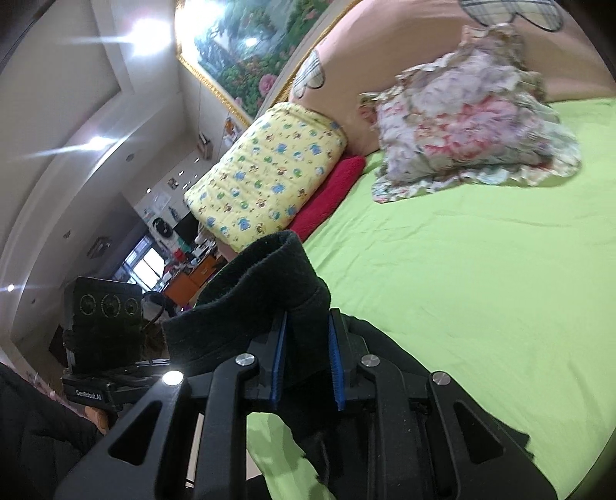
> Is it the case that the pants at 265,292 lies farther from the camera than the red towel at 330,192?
No
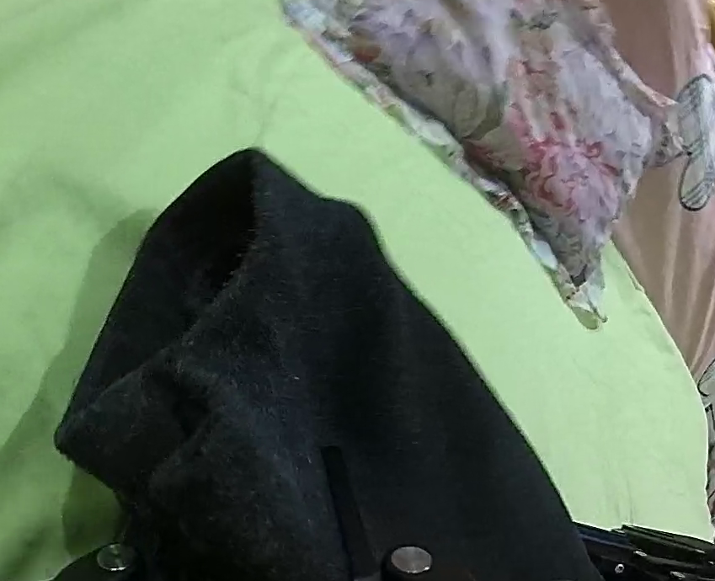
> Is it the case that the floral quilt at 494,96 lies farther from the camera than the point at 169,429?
Yes
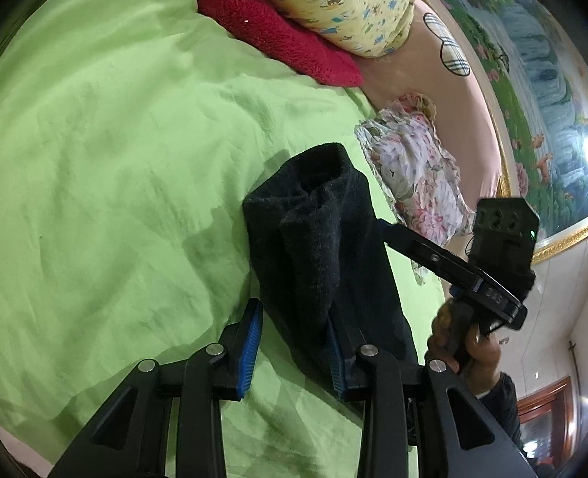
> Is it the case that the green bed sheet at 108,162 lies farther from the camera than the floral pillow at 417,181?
No
